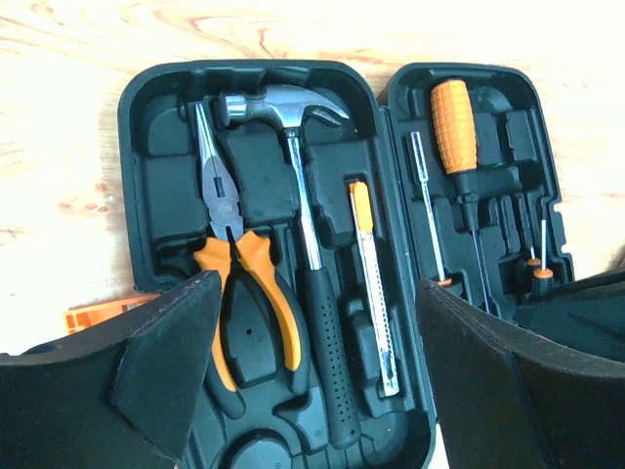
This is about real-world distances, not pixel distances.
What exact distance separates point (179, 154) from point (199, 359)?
0.351ft

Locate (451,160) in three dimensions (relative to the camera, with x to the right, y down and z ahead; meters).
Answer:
(0.091, -0.053, 0.259)

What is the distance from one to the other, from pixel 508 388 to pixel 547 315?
200 mm

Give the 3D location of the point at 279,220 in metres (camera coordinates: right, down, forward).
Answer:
(-0.021, -0.010, 0.209)

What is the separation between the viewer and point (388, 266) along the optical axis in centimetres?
23.0

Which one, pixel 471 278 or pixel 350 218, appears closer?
pixel 350 218

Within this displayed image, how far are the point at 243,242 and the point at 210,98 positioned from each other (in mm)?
80

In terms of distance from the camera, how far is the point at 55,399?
58 mm

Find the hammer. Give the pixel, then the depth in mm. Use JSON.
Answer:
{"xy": [293, 107], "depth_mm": 214}

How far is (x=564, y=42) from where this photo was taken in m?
0.36

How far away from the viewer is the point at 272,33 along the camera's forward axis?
23.9cm

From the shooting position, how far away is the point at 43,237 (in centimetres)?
18.5

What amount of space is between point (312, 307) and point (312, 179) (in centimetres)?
7.2

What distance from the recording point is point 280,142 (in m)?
0.21

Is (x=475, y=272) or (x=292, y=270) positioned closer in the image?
(x=292, y=270)

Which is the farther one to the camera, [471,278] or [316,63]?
[471,278]

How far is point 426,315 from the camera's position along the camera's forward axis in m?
0.13

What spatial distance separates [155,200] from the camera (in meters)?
0.18
